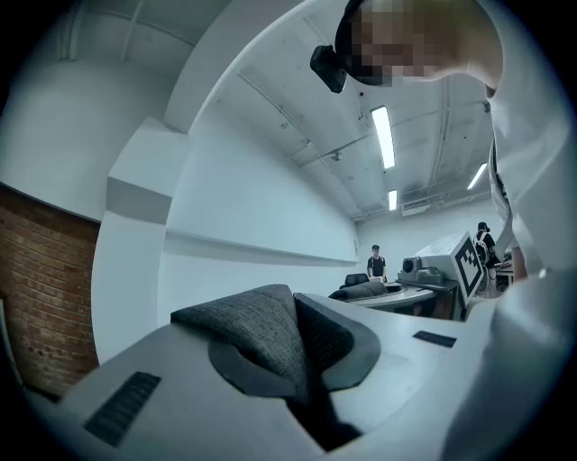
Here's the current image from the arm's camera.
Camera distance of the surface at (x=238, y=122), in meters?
1.520 meters

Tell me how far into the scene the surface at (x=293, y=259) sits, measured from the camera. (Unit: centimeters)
200.7 centimeters

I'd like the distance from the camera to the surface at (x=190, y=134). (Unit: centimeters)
80.8 centimeters

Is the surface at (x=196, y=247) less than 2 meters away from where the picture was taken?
yes

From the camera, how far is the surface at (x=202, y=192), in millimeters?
1009 millimeters

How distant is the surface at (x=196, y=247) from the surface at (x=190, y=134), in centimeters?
92.6 centimeters

